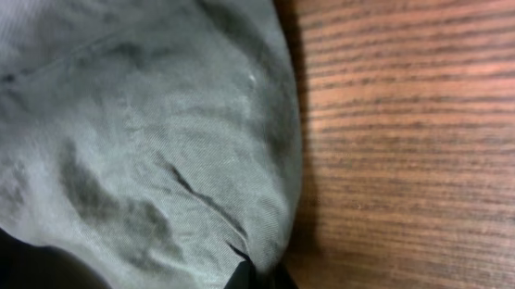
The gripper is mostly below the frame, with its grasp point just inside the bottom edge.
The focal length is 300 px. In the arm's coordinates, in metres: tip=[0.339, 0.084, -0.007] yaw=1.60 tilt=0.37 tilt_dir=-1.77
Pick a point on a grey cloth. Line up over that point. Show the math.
Grey cloth: at (134, 131)
Where the gripper would land: (266, 264)
Error right in the image ≈ -0.048 m
Error up in the image ≈ 0.041 m
Image right, in the arm's axes = (cos(yaw), sin(yaw)) = (cos(1.60), sin(1.60)) = (-0.029, 1.000)
Image up, in the arm's axes = (-sin(yaw), cos(yaw)) = (-1.000, -0.029)
Move = error right * image right + error up * image up = -0.048 * (-0.029, 1.000) + 0.041 * (-1.000, -0.029) = (-0.040, -0.049) m
Goal = tip + move = (0.339, 0.084) + (-0.040, -0.049) = (0.299, 0.035) m
Length of the move = sqrt((-0.040)^2 + (-0.049)^2) = 0.063 m
Already lined up (within 0.02 m)? 0.063 >= 0.02, so no
